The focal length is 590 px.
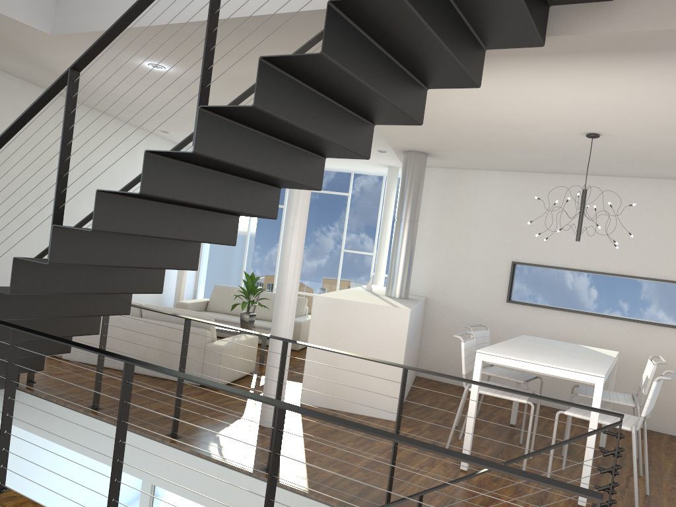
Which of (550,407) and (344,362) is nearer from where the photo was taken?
(344,362)

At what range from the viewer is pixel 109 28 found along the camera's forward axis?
7.69ft

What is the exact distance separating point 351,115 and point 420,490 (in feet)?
6.46

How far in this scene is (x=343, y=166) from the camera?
838 cm

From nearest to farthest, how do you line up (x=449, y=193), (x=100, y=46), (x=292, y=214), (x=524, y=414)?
1. (x=100, y=46)
2. (x=292, y=214)
3. (x=524, y=414)
4. (x=449, y=193)

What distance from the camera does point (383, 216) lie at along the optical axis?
25.6 ft

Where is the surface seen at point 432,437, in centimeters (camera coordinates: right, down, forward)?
(66, 118, 408)

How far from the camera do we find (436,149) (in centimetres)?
515

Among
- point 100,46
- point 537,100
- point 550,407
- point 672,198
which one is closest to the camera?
point 100,46

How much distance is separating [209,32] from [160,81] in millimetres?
2993

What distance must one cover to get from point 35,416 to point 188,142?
2159 mm

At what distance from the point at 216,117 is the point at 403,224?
336 cm

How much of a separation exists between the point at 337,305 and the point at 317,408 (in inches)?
31.2

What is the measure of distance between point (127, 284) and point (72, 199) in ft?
12.1

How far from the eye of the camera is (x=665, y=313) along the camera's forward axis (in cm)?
518

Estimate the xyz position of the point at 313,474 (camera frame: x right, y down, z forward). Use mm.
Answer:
(-133, 1105, 3136)

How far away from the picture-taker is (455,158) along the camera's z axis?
547 centimetres

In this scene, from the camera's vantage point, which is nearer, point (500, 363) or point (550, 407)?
point (500, 363)

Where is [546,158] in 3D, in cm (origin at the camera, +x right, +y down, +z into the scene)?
(175, -93, 492)

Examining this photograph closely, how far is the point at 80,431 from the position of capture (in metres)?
3.70

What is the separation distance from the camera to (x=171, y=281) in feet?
28.5

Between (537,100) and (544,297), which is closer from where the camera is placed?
(537,100)

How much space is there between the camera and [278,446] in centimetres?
185
